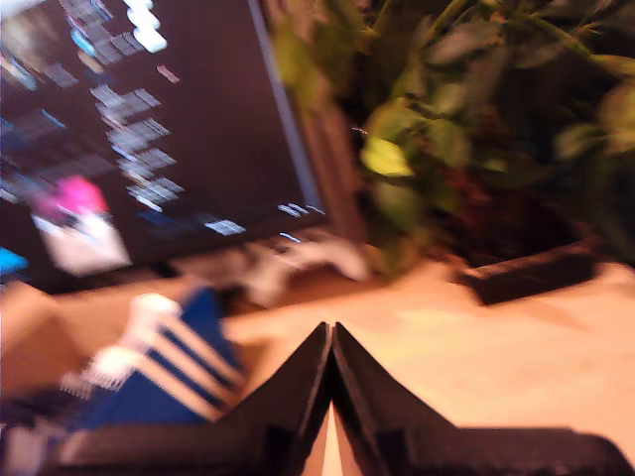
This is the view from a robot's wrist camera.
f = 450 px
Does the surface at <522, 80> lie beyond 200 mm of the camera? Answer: Yes.
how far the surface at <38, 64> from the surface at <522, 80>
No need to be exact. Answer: 473 mm.
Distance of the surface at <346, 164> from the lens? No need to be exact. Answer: 536 mm.
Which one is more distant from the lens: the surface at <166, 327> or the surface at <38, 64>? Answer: The surface at <38, 64>.
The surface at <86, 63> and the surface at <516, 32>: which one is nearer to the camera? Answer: The surface at <516, 32>.
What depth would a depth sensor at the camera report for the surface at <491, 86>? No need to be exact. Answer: 356 mm.
